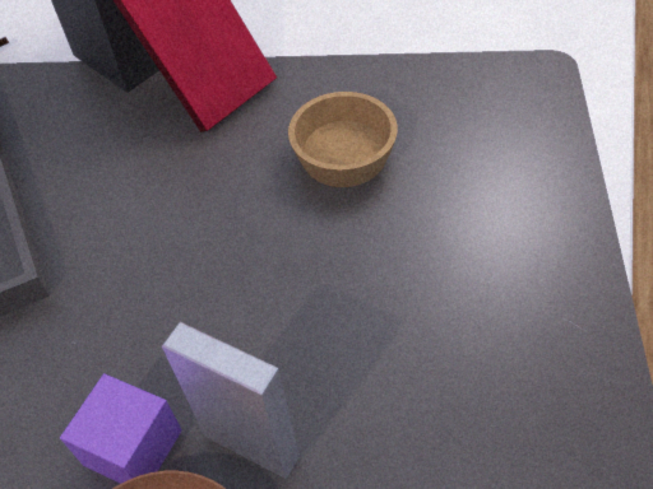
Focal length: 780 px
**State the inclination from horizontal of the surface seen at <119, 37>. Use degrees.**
90

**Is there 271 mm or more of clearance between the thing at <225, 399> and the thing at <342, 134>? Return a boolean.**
false

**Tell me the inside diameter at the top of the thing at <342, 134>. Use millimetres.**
59

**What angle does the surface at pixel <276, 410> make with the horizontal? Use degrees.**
90

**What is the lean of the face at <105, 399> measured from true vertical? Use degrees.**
90

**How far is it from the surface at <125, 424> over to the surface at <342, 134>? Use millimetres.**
233

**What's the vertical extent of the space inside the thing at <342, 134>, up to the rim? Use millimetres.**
17

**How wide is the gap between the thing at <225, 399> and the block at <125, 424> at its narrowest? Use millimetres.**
13

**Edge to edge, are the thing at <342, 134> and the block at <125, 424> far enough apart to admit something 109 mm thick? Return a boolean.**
true

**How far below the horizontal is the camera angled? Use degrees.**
53

